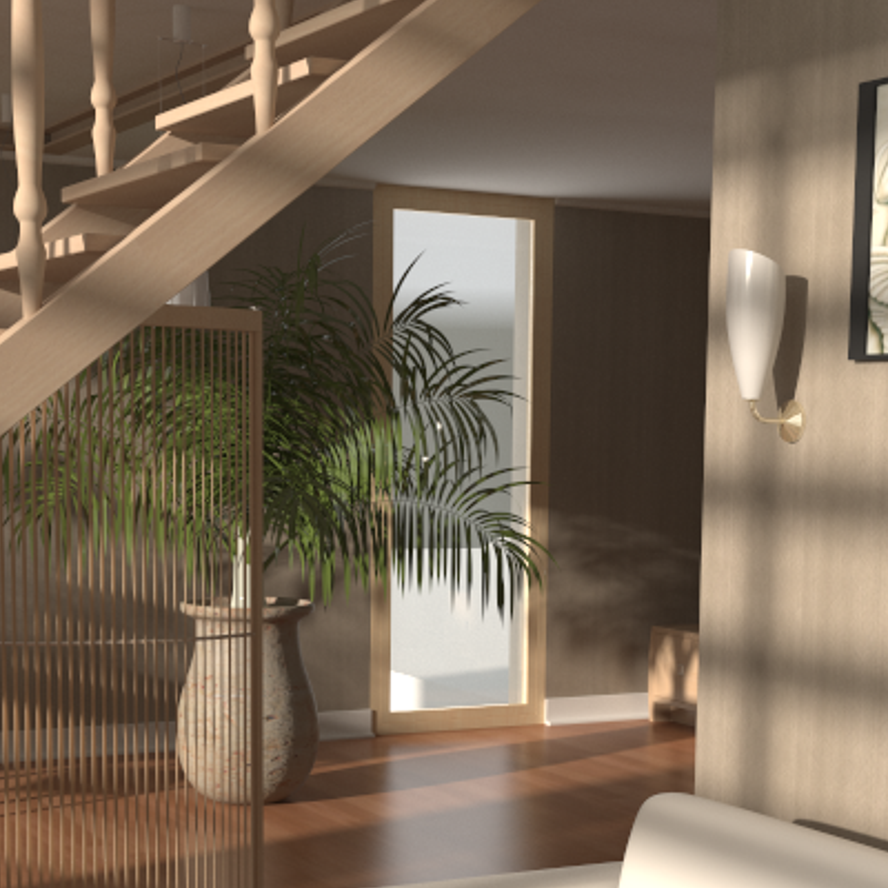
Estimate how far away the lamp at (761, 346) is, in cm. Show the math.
Opposite edges: (760, 253), (786, 444)
Physical size ≈ 36.2 cm
Apparent size = sqrt((786 - 760)^2 + (444 - 253)^2) = 193 px
Focal length ≈ 1970 px
Depth = focal length * physical size / apparent size = 1970 * 36.2 / 193 = 369.5 cm
